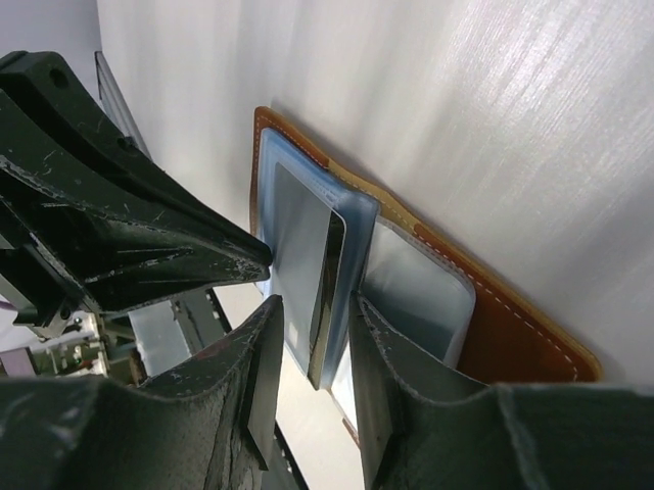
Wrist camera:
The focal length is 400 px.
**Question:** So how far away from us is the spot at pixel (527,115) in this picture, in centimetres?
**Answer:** 8.7

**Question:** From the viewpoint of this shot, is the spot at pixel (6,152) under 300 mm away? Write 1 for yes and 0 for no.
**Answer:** 1

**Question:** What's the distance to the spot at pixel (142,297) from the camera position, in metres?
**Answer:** 0.185

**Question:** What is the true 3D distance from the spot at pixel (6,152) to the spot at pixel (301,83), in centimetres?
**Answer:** 10.4

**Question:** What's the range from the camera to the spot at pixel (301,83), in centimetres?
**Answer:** 15.7

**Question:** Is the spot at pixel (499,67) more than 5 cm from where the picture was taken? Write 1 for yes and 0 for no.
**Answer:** 1

